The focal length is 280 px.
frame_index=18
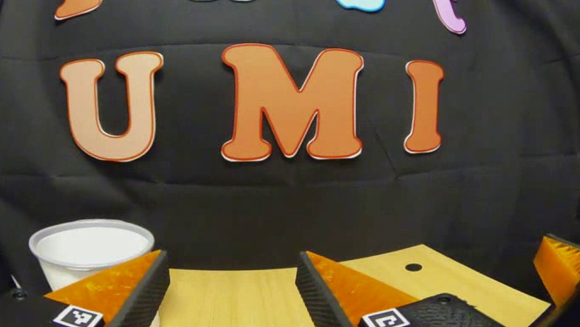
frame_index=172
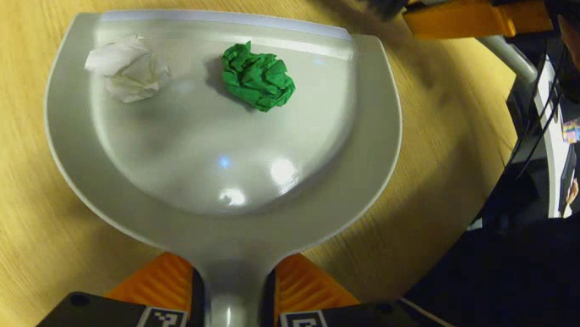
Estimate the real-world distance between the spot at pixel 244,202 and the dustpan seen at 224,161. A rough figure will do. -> 30 mm
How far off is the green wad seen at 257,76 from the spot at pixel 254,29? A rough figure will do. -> 39 mm
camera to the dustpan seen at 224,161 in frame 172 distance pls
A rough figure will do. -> 154 mm
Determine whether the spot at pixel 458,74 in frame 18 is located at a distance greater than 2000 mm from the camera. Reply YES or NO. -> NO
